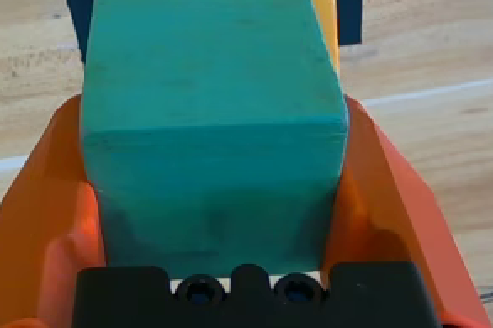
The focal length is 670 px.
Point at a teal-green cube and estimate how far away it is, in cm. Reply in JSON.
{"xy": [216, 130], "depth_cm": 10.3}
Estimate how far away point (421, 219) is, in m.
0.10
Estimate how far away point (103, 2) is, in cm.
12.3
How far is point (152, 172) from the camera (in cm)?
10.8
